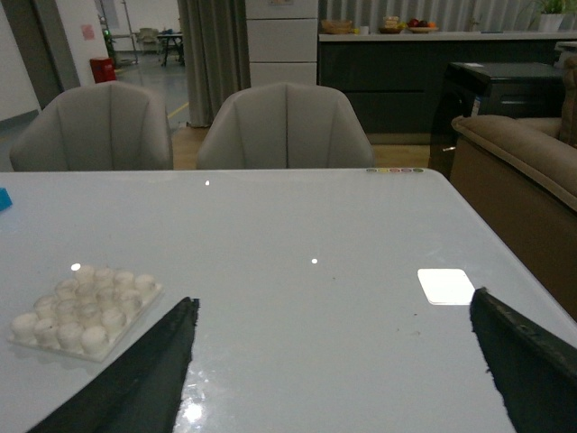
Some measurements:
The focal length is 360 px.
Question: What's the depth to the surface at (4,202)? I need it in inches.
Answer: Approx. 29.0 inches.

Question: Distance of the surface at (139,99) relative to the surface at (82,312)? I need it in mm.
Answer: Approx. 757 millimetres.

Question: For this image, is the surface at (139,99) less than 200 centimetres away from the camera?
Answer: Yes.

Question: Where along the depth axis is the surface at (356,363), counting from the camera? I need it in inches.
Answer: Approx. 15.7 inches.

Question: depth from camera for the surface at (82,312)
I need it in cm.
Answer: Approx. 42.3 centimetres.

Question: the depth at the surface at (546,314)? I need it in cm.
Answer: Approx. 46.4 centimetres.

